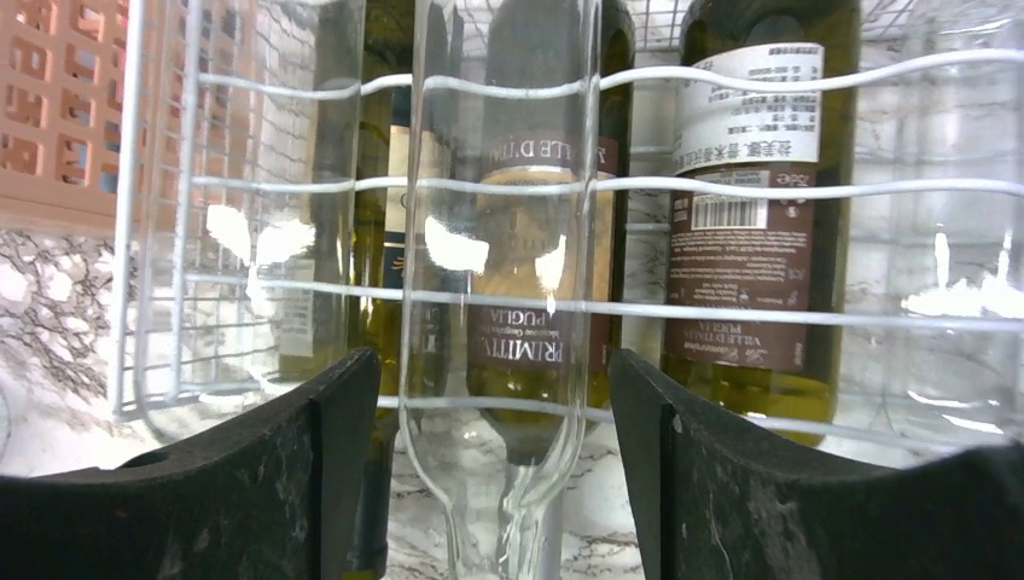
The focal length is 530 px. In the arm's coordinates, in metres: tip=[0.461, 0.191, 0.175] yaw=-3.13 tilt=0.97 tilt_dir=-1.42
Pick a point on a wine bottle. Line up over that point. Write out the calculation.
Wine bottle: pixel (378, 208)
Where the gripper would land: (563, 349)
Error right in the image ≈ -0.060 m
Error up in the image ≈ 0.060 m
Image right, in the arm's axes = (cos(yaw), sin(yaw)) = (cos(-3.13), sin(-3.13)) = (-1.000, -0.012)
Image up, in the arm's axes = (-sin(yaw), cos(yaw)) = (0.012, -1.000)
Move = error right × image right + error up × image up = -0.060 × (-1.000, -0.012) + 0.060 × (0.012, -1.000) = (0.061, -0.059) m
Goal = tip + move = (0.461, 0.191) + (0.061, -0.059) = (0.522, 0.132) m
Distance to move = √(0.061² + (-0.059)²) = 0.085 m
Lined up before moving (within 0.02 m)? 0.085 ≥ 0.02, so no
